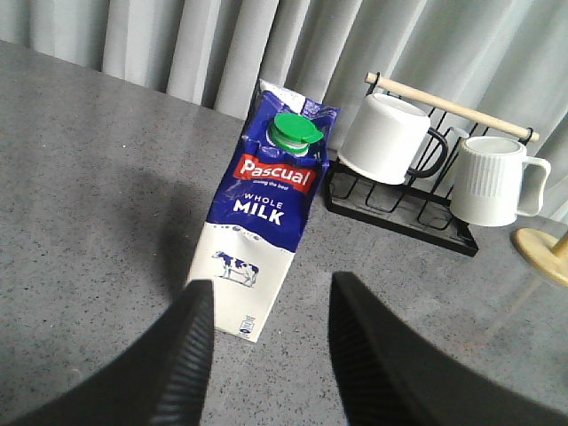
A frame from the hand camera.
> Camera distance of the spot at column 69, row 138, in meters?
Roughly 0.536 meters.
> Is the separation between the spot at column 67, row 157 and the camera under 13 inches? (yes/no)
No
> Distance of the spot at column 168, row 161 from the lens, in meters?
It's 0.568 meters away.
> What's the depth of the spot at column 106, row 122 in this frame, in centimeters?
Depth: 59.4 centimeters.
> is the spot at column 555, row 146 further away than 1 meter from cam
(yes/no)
No
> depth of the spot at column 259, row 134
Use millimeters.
Approximately 290 millimeters.
